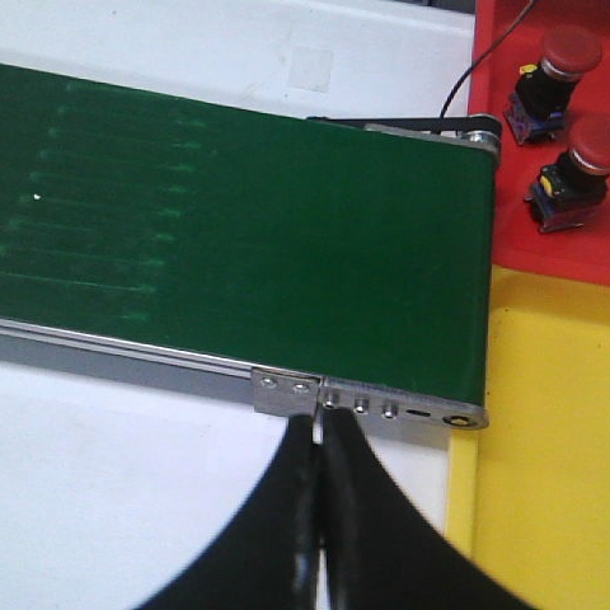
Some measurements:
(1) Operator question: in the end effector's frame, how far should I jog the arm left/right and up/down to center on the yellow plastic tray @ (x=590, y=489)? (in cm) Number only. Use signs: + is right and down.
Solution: (14.5, 15.2)
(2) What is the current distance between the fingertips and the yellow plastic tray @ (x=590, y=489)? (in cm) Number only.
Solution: 28.1
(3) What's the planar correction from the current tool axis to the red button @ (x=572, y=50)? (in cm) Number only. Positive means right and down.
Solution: (15.2, -7.3)
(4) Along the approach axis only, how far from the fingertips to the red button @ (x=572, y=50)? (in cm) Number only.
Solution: 31.8
